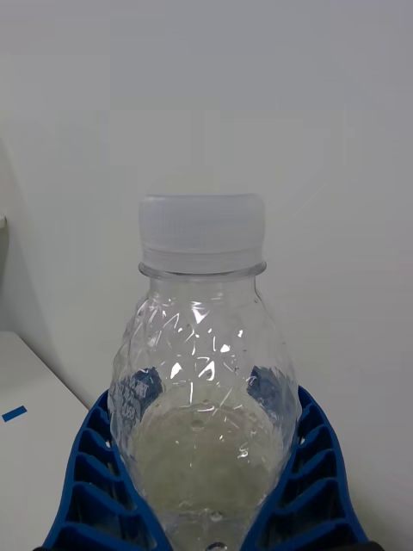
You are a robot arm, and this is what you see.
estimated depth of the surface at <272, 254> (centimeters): 30.3
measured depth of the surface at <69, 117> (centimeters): 45.5
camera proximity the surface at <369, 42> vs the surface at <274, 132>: surface at <369, 42>
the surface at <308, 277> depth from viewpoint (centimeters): 28.6
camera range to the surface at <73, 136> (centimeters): 45.8
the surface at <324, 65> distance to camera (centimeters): 24.1
